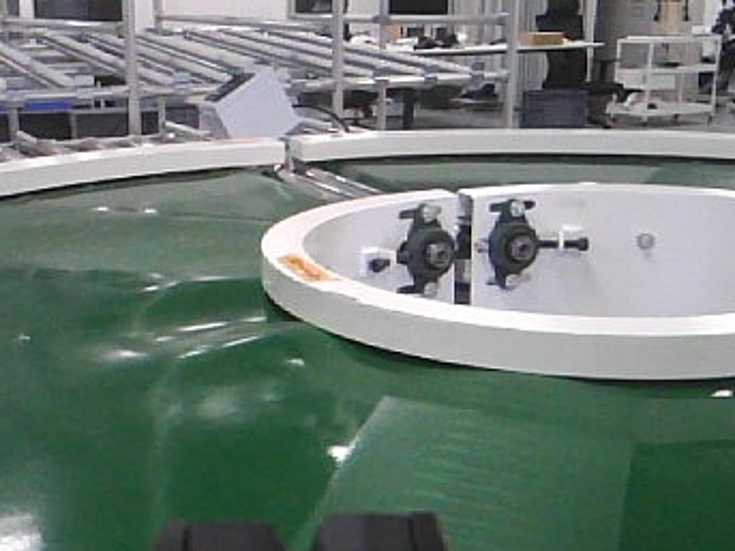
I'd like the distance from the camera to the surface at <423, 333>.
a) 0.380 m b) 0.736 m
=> b
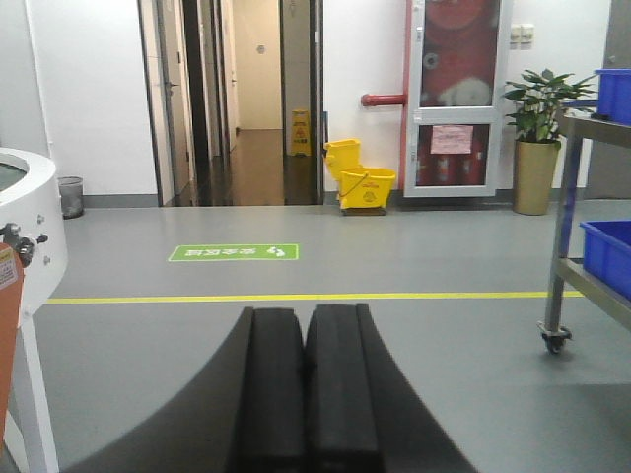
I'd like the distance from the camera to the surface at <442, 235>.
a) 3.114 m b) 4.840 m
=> a
